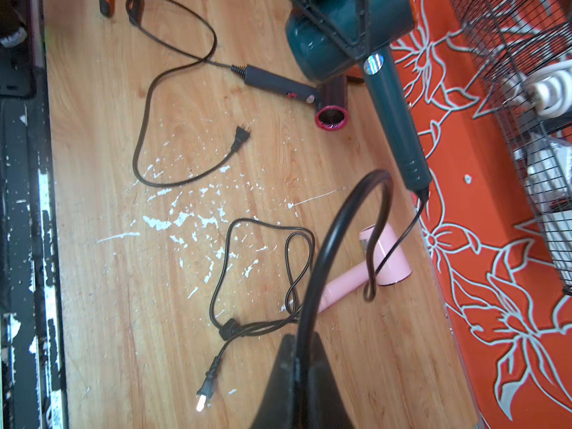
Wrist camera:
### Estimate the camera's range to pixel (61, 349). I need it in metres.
I'd estimate 0.313 metres.

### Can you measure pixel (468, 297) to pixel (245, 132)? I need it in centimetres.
My estimate is 63.4 centimetres.

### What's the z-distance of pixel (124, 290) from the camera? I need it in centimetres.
About 34.9 centimetres.

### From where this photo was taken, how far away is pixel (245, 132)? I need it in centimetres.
It's about 46.1 centimetres away.

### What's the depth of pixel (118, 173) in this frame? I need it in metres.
Its depth is about 0.379 metres.

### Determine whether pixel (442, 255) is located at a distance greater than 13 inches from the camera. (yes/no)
Yes

